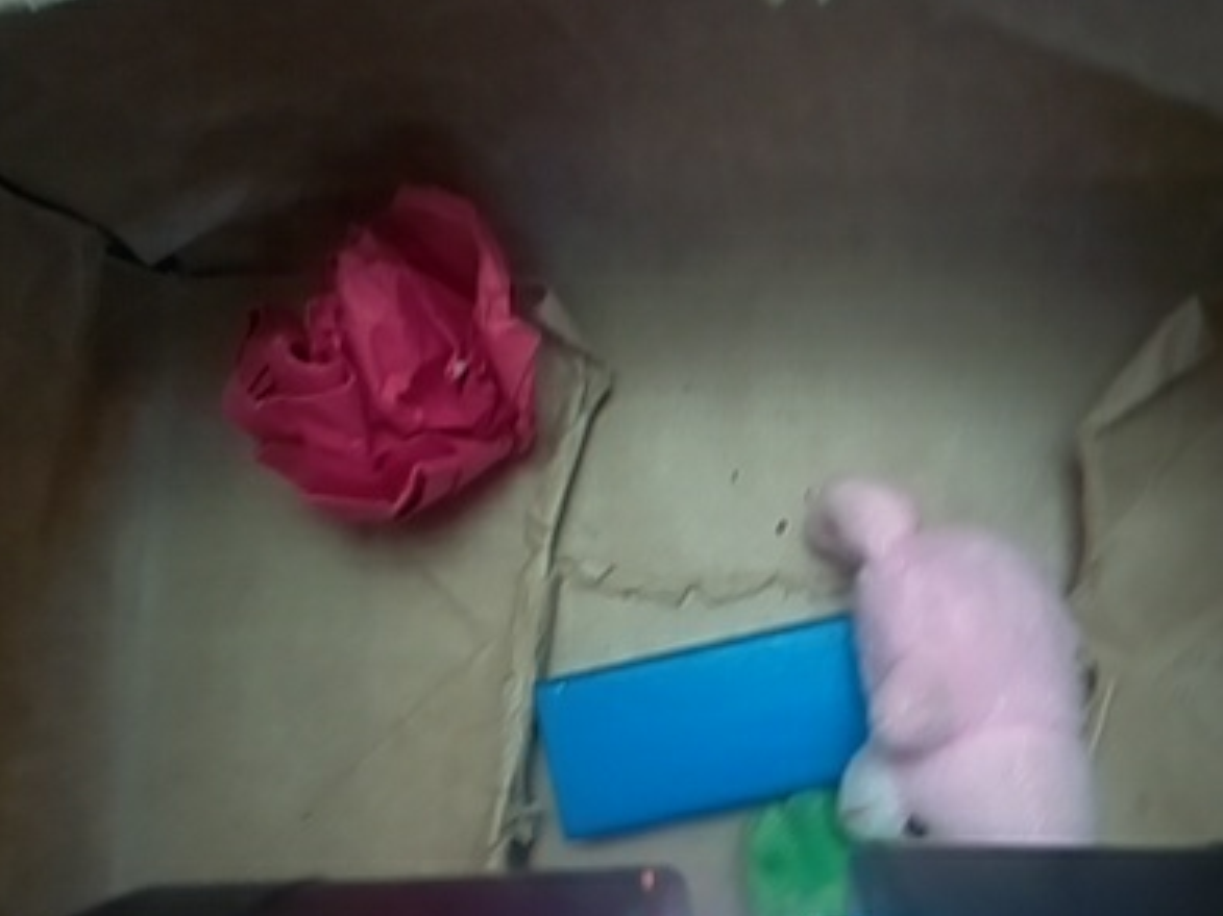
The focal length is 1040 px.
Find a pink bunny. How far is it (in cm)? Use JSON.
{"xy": [977, 754], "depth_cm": 17.4}
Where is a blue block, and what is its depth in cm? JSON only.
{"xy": [755, 717], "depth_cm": 20.0}
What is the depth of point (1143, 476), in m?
0.209
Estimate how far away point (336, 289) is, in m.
0.178
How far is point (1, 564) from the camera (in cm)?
19.5
